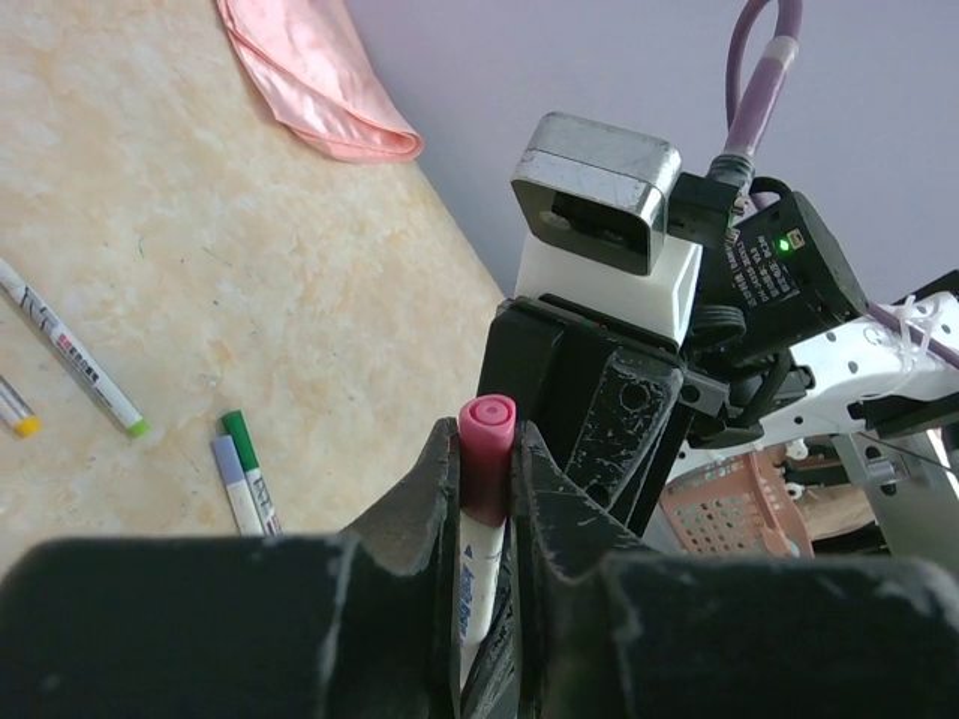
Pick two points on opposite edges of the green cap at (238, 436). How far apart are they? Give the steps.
Physical span ~ 3.9 cm
Edge pixels: (229, 412), (251, 467)
Span in pixels = sqrt((251 - 229)**2 + (467 - 412)**2) = 59 px
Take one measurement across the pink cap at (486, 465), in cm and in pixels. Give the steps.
Physical span ~ 3.0 cm
Edge pixels: (486, 396), (486, 523)
Span in pixels = 523 - 396 = 127 px
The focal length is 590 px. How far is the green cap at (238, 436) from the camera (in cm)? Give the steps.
Depth = focal length * physical span / span in pixels = 590 * 3.9 / 59 = 39.0 cm
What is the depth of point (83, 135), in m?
0.377
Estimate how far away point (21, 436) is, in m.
0.289
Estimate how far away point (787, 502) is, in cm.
107.5
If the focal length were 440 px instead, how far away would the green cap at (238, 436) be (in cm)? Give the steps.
Depth = focal length * physical span / span in pixels = 440 * 3.9 / 59 = 29.1 cm
